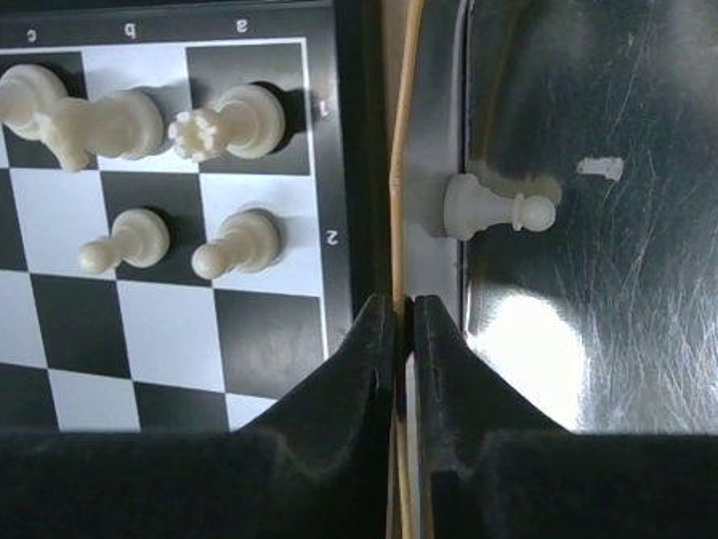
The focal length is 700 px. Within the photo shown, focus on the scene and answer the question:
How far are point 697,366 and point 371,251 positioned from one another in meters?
0.083

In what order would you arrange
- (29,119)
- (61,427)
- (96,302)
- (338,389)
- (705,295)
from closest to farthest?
(338,389)
(705,295)
(29,119)
(96,302)
(61,427)

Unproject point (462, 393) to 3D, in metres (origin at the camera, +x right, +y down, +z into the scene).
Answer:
(0.014, 0.016, 0.090)

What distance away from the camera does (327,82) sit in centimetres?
16.2

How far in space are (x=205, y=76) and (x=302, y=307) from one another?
0.205 ft

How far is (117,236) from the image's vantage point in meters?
0.185

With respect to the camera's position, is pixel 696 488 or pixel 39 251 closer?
pixel 696 488

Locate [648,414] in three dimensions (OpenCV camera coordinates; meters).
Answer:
(0.071, 0.035, 0.167)

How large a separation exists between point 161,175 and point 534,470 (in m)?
0.168

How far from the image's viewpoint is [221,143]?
149 mm

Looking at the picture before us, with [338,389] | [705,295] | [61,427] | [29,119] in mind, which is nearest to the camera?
[338,389]

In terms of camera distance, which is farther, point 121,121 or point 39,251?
point 39,251

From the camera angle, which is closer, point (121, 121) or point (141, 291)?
point (121, 121)

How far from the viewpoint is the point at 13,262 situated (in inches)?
8.47

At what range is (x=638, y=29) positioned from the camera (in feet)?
0.461

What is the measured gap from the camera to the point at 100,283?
0.675 feet

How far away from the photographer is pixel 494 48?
0.500 feet

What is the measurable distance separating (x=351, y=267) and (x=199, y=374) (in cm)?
6.0

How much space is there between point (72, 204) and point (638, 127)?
0.496 ft

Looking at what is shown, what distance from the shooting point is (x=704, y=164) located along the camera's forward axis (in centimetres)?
14.4

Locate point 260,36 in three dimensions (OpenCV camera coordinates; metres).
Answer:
(-0.023, -0.055, 0.164)

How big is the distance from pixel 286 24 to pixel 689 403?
0.131m

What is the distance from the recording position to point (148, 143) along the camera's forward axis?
0.179m
